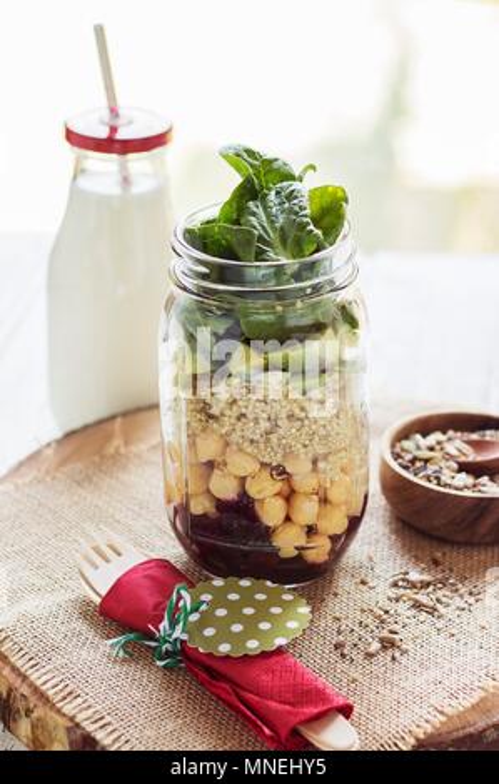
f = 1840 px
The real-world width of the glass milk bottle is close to 5.2cm.
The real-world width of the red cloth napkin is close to 4.3cm.
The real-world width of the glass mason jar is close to 7.5cm.
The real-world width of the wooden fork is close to 2.7cm.
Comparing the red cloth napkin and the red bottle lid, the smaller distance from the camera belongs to the red cloth napkin.
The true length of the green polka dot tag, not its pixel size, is 4.5cm.
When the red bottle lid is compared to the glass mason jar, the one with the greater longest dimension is the glass mason jar.
